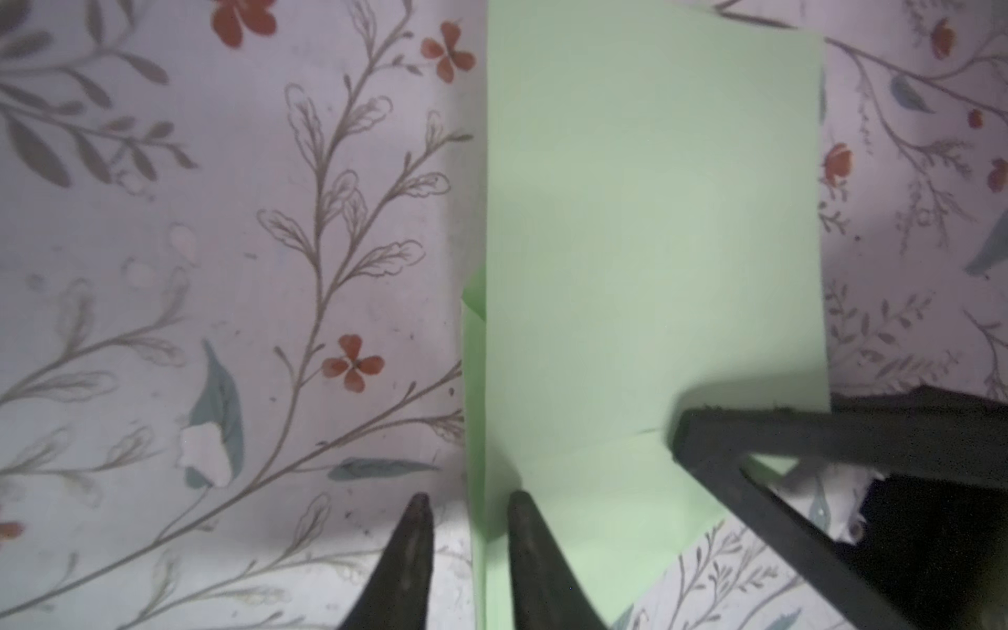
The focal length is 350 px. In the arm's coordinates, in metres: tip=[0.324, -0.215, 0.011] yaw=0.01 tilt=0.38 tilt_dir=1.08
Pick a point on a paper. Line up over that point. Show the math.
Paper: at (656, 307)
Spot straight below the gripper: (466, 497)
Offset right in the picture: about 0.057 m
Offset up in the picture: about 0.050 m
Picture right, in the arm's axes = (cos(yaw), sin(yaw)) = (cos(0.01), sin(0.01)) = (1.000, 0.010)
Picture up, in the arm's axes = (-sin(yaw), cos(yaw)) = (-0.010, 1.000)
Move = offset right * picture right + offset up * picture up = 0.057 * (1.000, 0.010) + 0.050 * (-0.010, 1.000) = (0.057, 0.051) m
Target = tip + move = (0.324, -0.215) + (0.057, 0.051) = (0.381, -0.164) m
Distance to move = sqrt(0.057^2 + 0.051^2) = 0.076 m
Lined up before moving (within 0.02 m)? 0.076 >= 0.02, so no
